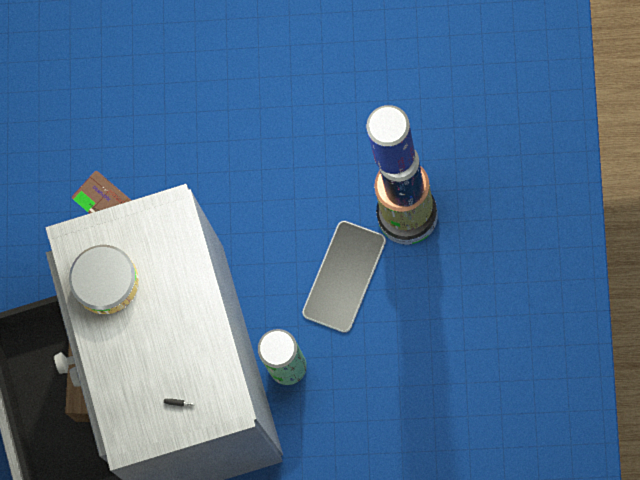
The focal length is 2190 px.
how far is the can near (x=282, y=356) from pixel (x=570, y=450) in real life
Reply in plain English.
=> Roughly 0.42 m in a straight line.
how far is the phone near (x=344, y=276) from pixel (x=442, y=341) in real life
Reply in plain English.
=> Roughly 0.17 m in a straight line.
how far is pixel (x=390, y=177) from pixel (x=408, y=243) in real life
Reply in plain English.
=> Roughly 0.27 m in a straight line.
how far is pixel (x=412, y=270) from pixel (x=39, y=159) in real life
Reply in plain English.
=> Roughly 0.57 m in a straight line.
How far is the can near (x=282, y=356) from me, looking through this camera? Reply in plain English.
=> About 2.92 m.
